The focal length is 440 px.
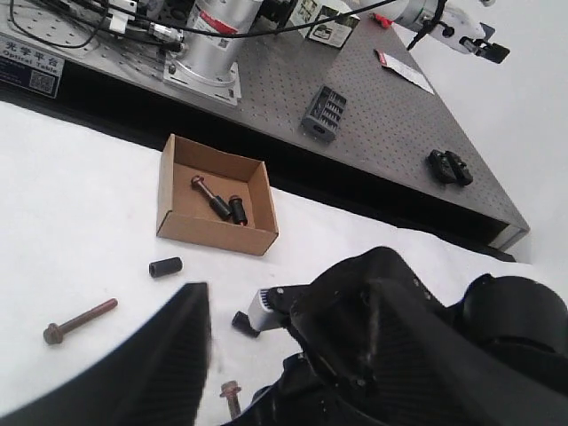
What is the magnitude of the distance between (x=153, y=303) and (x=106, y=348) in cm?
6.9

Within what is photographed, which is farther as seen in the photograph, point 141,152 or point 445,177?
point 445,177

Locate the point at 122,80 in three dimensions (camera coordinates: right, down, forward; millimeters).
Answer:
(-229, -161, 624)

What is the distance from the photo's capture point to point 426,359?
0.079 metres

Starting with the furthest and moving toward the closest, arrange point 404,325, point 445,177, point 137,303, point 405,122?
1. point 405,122
2. point 445,177
3. point 137,303
4. point 404,325

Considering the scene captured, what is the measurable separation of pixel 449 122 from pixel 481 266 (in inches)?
20.50

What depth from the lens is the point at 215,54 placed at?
2.263ft

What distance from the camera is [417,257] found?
78.8cm

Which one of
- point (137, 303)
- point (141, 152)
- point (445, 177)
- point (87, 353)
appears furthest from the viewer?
point (445, 177)

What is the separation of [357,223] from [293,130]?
200 mm

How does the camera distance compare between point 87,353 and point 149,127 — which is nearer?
point 87,353

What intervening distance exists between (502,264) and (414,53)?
90.8 cm

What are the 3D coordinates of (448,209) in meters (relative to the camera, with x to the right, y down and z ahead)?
(0.339, 0.031, 0.909)

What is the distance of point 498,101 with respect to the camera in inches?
46.05

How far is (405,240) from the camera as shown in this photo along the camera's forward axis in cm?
81.2

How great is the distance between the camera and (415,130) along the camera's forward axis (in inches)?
42.27

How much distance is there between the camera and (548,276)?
0.935m

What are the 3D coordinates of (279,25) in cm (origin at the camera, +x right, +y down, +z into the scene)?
(-1.3, -40.9, 106.5)

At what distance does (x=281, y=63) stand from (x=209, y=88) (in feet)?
0.959

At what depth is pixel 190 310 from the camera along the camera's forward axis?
0.098 meters

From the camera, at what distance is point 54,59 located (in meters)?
0.590

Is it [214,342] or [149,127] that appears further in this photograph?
[149,127]

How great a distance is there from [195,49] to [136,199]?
0.267 m
